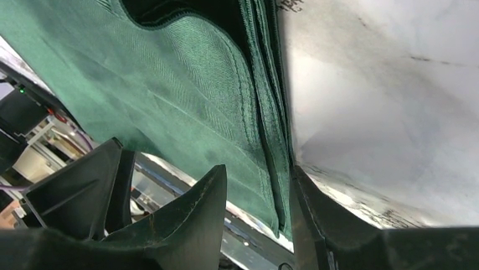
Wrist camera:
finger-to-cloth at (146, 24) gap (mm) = 82
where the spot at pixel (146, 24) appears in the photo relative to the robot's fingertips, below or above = above
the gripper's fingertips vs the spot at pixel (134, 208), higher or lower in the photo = higher
